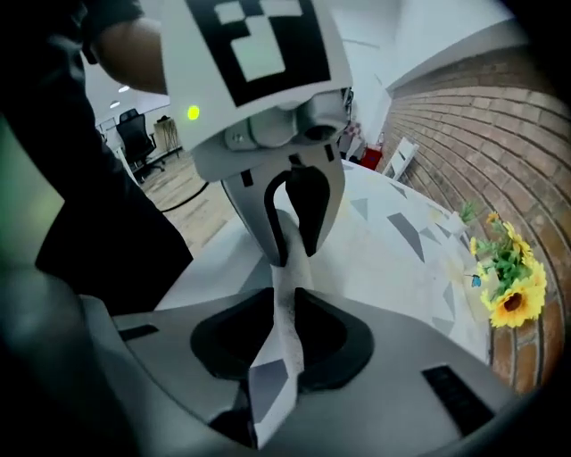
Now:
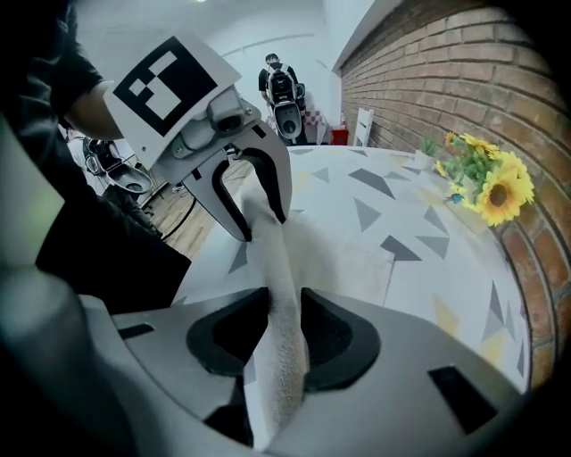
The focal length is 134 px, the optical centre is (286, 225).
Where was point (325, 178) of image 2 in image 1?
[363, 213]
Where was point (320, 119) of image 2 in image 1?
[358, 132]
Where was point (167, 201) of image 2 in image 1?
[181, 161]
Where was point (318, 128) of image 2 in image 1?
[353, 141]
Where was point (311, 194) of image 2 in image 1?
[347, 230]
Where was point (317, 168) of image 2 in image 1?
[356, 196]
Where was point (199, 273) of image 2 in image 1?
[190, 293]
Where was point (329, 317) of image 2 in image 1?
on the gripper
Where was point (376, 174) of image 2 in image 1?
[413, 226]
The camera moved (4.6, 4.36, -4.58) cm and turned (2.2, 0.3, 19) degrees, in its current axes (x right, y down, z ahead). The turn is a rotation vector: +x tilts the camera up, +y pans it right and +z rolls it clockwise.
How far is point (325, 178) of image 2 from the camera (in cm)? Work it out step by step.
Match in image 1: (363, 213)
Lens distortion: too large to triangulate
Depth by eye ~ 28.4 cm
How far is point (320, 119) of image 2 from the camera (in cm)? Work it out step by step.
Match in image 1: (358, 132)
Lens distortion: too large to triangulate
Depth by eye ~ 174.3 cm
